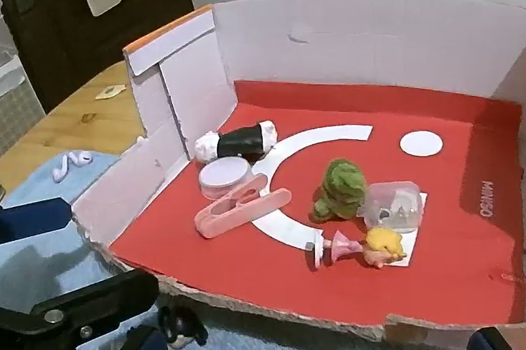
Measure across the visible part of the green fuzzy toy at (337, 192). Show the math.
Physical span ≈ 2.7 cm
Edges: (320, 186), (363, 201)
Apparent span = √((363 − 320)² + (201 − 186)²) = 46 px
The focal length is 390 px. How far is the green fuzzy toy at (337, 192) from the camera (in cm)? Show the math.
Distance = focal length × physical span / apparent span = 390 × 2.7 / 46 = 22.9 cm
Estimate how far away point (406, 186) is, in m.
0.229
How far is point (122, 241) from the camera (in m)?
0.247
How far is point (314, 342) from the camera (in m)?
0.185
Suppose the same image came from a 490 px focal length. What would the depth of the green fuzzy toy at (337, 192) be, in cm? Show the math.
Distance = focal length × physical span / apparent span = 490 × 2.7 / 46 = 28.8 cm
